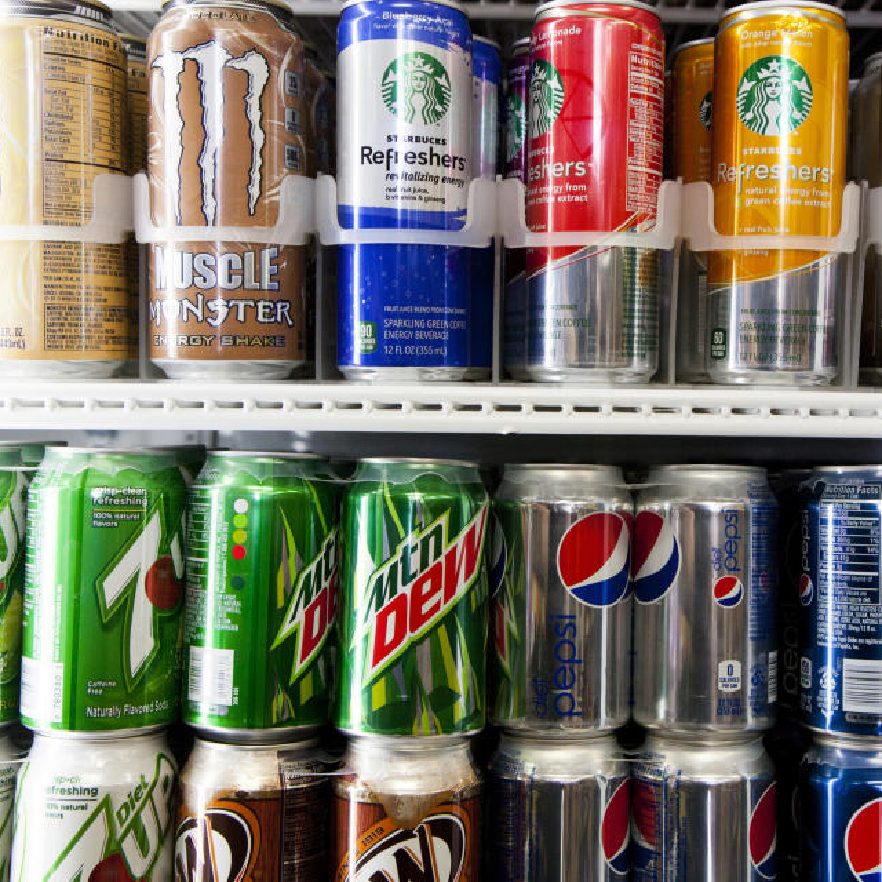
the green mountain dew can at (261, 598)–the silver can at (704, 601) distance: 0.19 m
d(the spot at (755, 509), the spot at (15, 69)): 0.37 m
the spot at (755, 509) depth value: 0.56 m
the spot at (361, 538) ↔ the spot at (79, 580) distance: 0.12 m
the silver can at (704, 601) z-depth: 0.56 m
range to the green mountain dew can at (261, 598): 0.54 m
